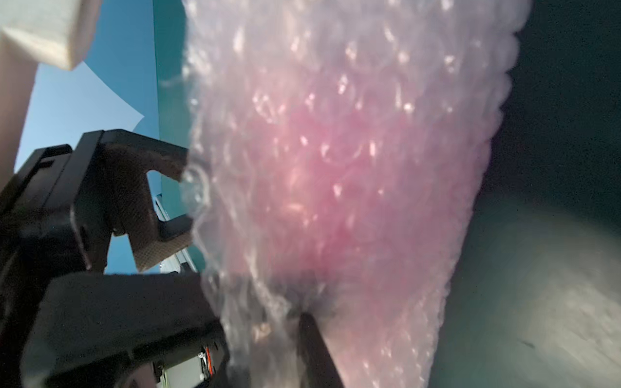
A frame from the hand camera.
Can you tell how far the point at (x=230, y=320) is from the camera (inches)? 3.1
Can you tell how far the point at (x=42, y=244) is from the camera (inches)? 3.5
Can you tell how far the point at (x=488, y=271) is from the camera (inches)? 5.3
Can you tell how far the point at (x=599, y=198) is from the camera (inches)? 4.2
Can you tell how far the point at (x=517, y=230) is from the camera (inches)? 4.9
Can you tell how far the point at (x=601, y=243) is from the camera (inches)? 4.2
